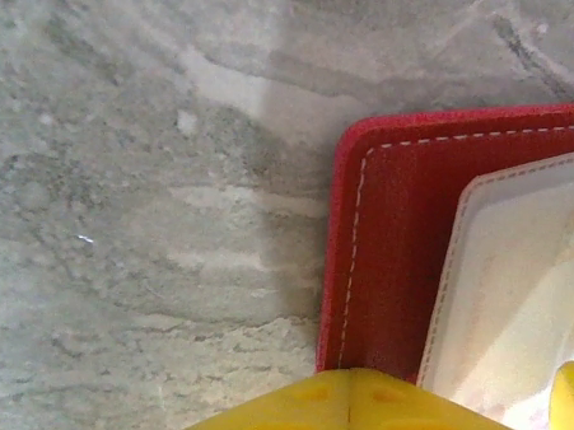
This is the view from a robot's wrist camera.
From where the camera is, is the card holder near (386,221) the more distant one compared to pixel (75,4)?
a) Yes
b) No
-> a
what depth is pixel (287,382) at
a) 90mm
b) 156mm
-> a
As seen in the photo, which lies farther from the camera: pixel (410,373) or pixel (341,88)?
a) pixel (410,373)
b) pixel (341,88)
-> a
